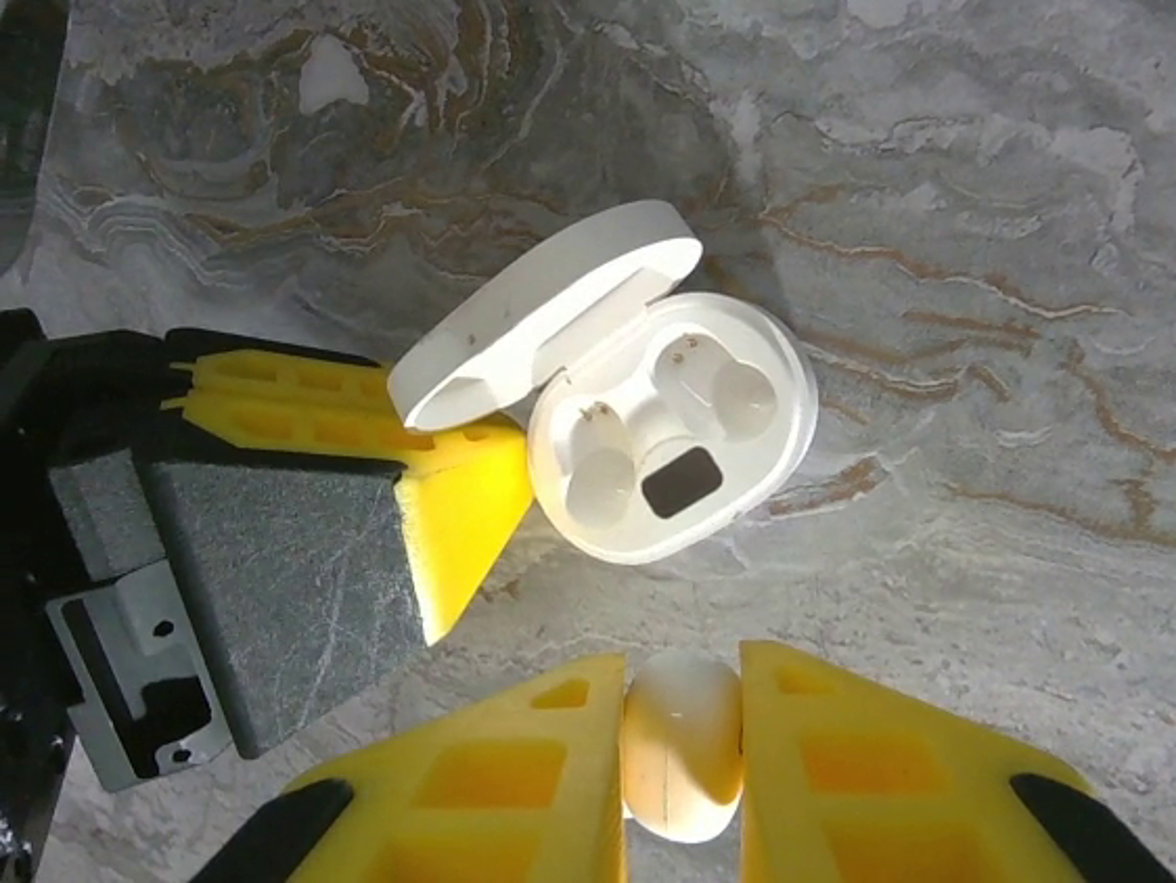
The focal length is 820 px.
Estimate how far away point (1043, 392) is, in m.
0.139
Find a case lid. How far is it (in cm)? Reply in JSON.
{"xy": [578, 287], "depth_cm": 12.1}
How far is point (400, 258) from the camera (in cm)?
19.0
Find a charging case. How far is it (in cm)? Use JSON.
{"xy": [676, 411], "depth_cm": 15.0}
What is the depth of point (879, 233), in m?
0.147
